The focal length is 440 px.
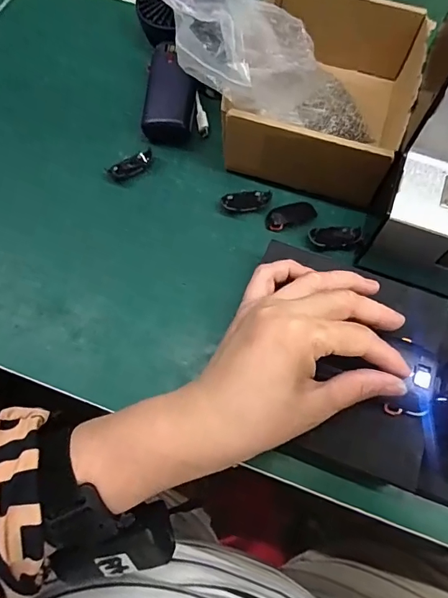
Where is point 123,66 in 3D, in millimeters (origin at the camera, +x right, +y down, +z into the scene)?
(-102, -237, 440)

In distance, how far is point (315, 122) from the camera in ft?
1.26

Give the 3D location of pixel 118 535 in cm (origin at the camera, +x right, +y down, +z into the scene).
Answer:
(-6.3, 14.1, 26.4)

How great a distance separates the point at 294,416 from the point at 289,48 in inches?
10.95

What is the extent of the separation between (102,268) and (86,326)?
0.05 metres

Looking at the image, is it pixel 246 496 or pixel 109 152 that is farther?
pixel 246 496

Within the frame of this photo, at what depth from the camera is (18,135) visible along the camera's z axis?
404 millimetres

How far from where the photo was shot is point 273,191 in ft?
1.25

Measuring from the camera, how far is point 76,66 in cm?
44.3

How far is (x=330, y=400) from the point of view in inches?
9.75

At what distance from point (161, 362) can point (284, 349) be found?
0.395ft

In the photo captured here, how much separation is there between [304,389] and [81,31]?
17.42 inches

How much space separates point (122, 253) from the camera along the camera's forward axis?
0.35 m

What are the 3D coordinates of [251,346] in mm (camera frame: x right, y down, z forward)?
(15, 26, 237)

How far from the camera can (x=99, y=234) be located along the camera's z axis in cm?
35.5

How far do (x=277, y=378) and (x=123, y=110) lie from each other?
31.9 centimetres

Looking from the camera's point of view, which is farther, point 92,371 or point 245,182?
point 245,182

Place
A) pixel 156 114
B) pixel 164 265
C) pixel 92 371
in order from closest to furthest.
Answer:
pixel 92 371 < pixel 164 265 < pixel 156 114

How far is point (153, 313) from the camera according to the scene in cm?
33.8

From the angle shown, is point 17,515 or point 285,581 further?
point 285,581

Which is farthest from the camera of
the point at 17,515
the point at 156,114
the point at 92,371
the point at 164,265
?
the point at 156,114

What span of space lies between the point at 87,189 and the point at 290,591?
380 millimetres

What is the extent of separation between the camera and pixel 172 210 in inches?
14.54
